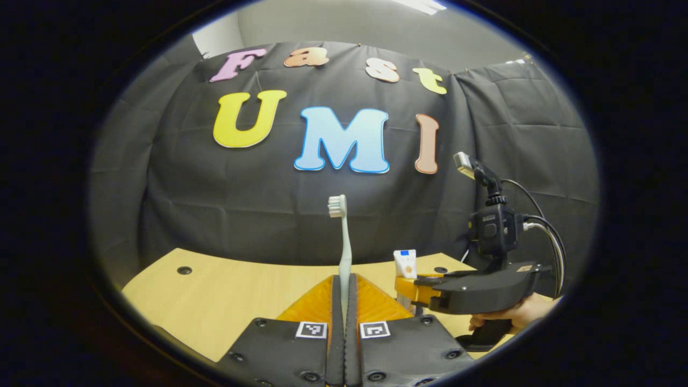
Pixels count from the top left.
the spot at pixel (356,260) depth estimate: 0.763 m
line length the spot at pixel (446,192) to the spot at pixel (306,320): 0.963 m
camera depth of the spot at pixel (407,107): 0.751 m
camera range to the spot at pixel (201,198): 0.575 m
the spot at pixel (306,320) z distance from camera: 0.064 m
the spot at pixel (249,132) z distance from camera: 0.626 m
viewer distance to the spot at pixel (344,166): 0.727 m
